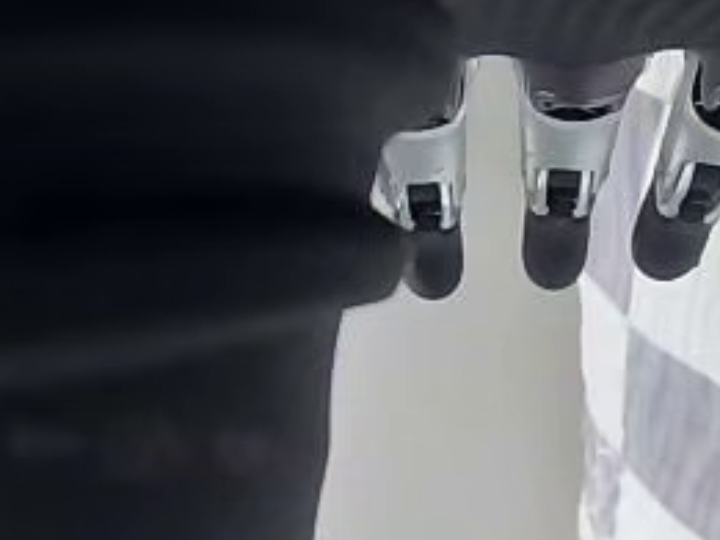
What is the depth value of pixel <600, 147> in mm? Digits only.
165
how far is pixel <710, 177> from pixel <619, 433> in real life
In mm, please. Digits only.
549
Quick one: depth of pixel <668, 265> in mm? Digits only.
170
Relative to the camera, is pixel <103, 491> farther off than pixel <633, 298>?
No.
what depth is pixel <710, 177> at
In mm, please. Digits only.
146
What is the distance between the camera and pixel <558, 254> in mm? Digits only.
188
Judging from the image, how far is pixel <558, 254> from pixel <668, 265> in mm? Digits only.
27
